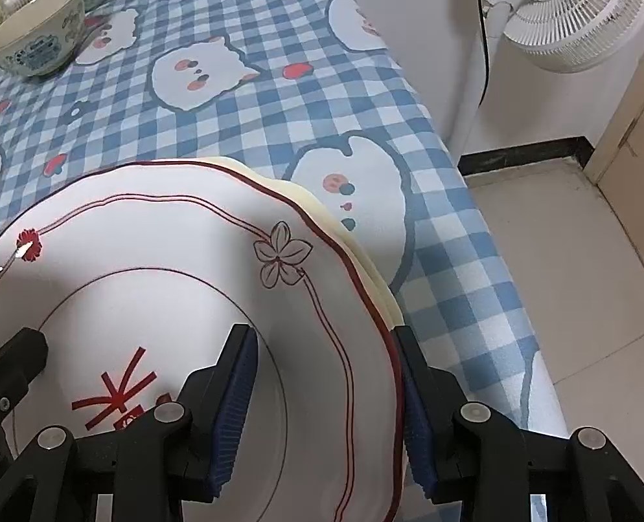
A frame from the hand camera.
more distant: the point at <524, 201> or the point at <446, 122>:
the point at <524, 201>
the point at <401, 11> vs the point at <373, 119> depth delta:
36 cm
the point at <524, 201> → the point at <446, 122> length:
38 cm
